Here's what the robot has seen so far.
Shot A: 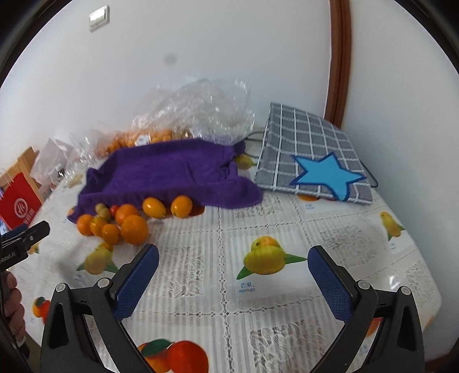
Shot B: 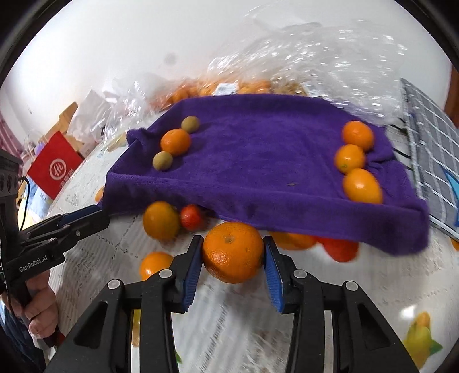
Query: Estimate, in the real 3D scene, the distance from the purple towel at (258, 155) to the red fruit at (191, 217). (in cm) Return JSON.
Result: {"answer_cm": 10.7}
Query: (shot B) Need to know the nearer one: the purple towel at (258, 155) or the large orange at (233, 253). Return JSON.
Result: {"answer": "large orange"}
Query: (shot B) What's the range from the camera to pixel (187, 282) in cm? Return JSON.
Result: {"answer_cm": 7.4}
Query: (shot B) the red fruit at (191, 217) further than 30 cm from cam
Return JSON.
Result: {"answer": false}
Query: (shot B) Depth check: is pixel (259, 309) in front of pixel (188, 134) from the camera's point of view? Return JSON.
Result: {"answer": true}
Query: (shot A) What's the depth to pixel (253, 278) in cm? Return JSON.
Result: {"answer_cm": 18.9}
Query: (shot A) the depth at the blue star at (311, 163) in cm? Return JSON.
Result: {"answer_cm": 34.5}
